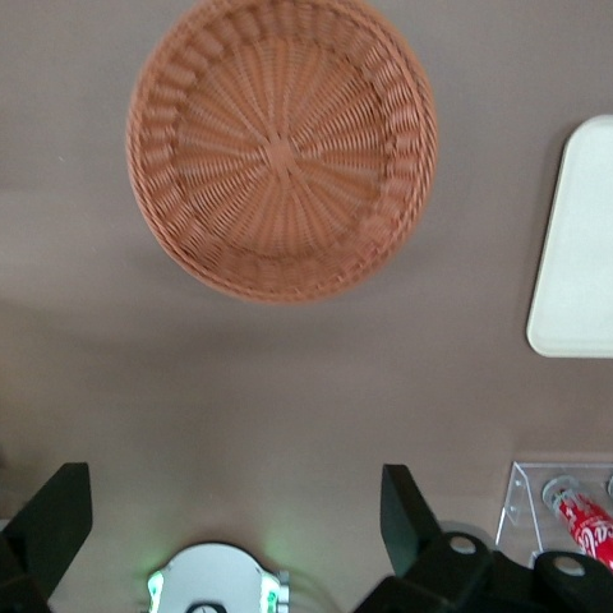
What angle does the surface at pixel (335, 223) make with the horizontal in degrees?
2
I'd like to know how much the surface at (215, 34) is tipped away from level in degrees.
59
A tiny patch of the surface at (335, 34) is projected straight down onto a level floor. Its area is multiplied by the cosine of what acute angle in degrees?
61
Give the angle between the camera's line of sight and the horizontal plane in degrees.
71
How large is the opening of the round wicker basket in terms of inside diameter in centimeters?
28
